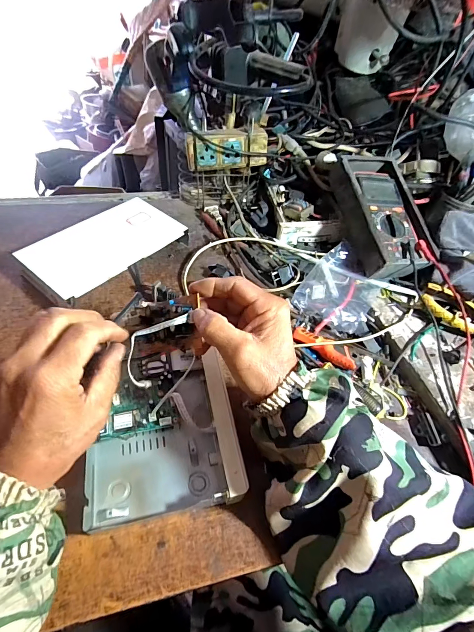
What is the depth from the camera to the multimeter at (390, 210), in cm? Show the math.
Opposite edges: (347, 155), (405, 276)
Real span parallel to the image plane ≈ 22.1 cm
Apparent span = √((405 − 347)² + (276 − 155)²) = 134 px
Focal length ≈ 330 px
Depth = focal length × real span ÷ apparent span = 330 × 22.1 ÷ 134 = 54.4 cm
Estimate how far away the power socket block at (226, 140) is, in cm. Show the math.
Opposite edges: (185, 154), (267, 144)
Real span parallel to the image plane ≈ 14.0 cm
Apparent span = √((267 − 185)² + (154 − 144)²) = 83 px
Depth = focal length × real span ÷ apparent span = 330 × 14.0 ÷ 83 = 55.7 cm
